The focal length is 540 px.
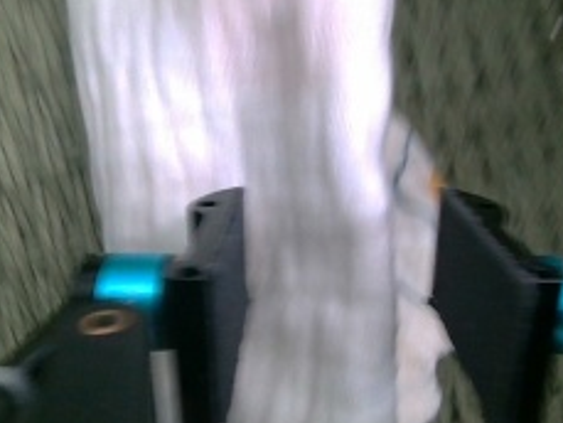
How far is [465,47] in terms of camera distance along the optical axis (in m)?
0.147

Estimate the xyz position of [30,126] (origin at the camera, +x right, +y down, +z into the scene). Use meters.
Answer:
(-0.063, -0.021, 0.135)

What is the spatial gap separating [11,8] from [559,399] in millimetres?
185

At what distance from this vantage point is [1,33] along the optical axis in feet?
0.432

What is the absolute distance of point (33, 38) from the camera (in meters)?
0.133

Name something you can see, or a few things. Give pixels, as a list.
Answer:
- sock [261,158]

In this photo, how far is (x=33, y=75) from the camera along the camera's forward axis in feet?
0.441

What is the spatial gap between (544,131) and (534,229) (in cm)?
2.8

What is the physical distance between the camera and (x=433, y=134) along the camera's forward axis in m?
0.147

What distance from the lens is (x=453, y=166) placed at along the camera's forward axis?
0.488 ft

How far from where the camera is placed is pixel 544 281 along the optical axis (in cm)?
7.2

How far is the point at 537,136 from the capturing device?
5.93 inches

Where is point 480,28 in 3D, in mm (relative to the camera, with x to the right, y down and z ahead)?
(56, -51, 147)
